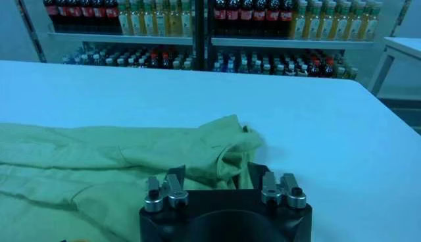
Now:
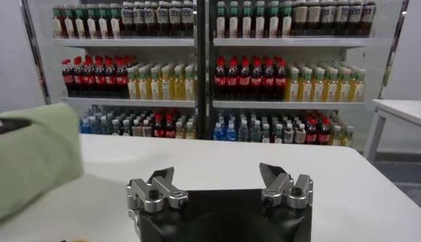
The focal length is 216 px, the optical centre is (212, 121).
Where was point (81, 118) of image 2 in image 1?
[73, 57]
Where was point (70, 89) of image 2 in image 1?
[56, 22]
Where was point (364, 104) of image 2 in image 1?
[374, 43]
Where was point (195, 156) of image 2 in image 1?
[190, 85]
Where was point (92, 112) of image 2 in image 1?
[84, 51]
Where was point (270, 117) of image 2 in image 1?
[271, 57]
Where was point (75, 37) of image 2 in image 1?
out of view
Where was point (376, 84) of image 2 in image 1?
[391, 19]
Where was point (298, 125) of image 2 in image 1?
[301, 67]
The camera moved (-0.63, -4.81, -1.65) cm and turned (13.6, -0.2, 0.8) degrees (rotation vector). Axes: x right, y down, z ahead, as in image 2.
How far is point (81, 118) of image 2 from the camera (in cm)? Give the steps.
In image 1: (73, 57)
Lens distortion: small
Corrected for the turn = (73, 57) rotated by (-13.6, 0.2, -0.8) degrees = (79, 112)
Shift in y = 112 - 118 = -6 px, too small to triangulate
Estimated depth ≈ 151.6 cm
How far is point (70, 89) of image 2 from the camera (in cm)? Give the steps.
In image 1: (56, 22)
Lens distortion: small
Corrected for the turn = (56, 22) rotated by (-13.6, 0.2, -0.8) degrees = (68, 81)
Shift in y = 81 - 89 = -8 px, too small to triangulate
Estimated depth ≈ 140.1 cm
